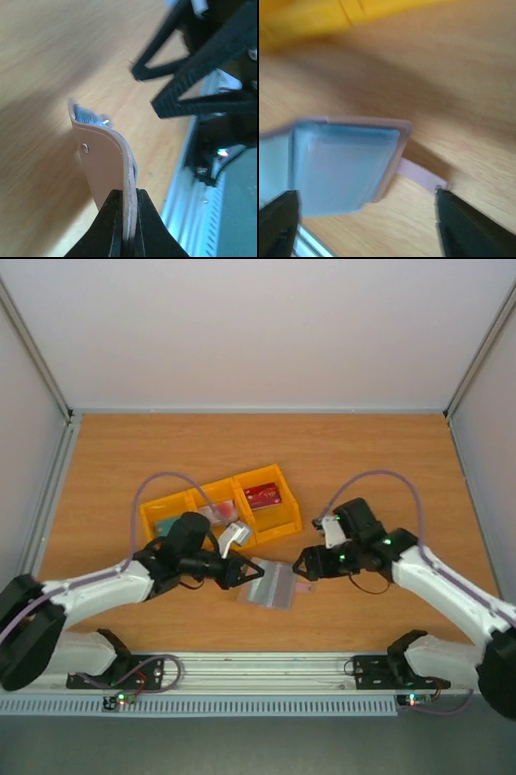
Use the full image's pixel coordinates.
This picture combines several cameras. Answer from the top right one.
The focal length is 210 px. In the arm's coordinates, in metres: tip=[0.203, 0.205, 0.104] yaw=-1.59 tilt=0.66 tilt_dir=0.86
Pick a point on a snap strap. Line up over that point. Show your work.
Snap strap: pixel (417, 174)
Going straight down, the gripper lands at: (429, 160)
Error right in the picture ≈ -0.010 m
Error up in the picture ≈ -0.013 m
Picture right, in the arm's axes = (cos(yaw), sin(yaw)) = (cos(-1.59), sin(-1.59)) = (-0.019, -1.000)
Picture up, in the arm's axes = (-sin(yaw), cos(yaw)) = (1.000, -0.019)
Move = error right · picture right + error up · picture up = -0.010 · (-0.019, -1.000) + (-0.013) · (1.000, -0.019) = (-0.013, 0.010) m
Goal = tip + move = (0.203, 0.205) + (-0.013, 0.010) = (0.190, 0.215) m
Length of the move = √((-0.013)² + 0.010²) = 0.016 m
Lined up before moving (within 0.02 m)? 0.016 < 0.02, so yes
